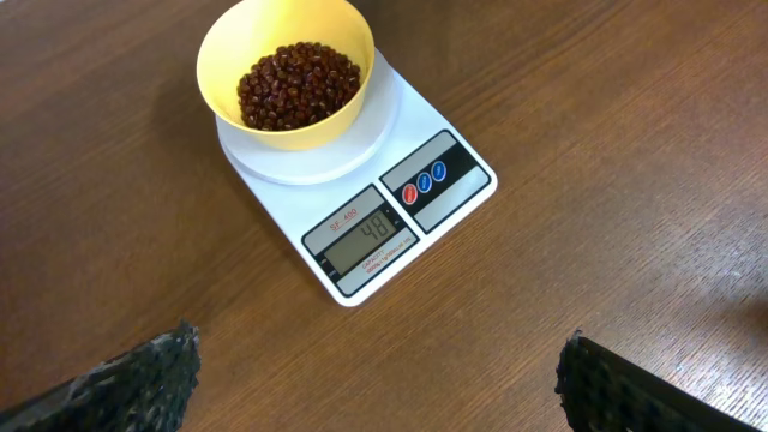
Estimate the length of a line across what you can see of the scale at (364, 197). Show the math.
Real span ≈ 15.2 cm
Edges: (275, 221), (426, 100)
Apparent span = √((426 − 275)² + (221 − 100)²) = 193 px
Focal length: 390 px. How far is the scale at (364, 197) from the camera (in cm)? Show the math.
Distance from the camera = focal length × real span / apparent span = 390 × 15.2 / 193 = 30.7 cm
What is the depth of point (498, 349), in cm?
27.3
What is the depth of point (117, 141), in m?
0.343
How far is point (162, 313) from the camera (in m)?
0.291
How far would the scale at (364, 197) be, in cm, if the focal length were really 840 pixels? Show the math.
Distance from the camera = focal length × real span / apparent span = 840 × 15.2 / 193 = 66.2 cm
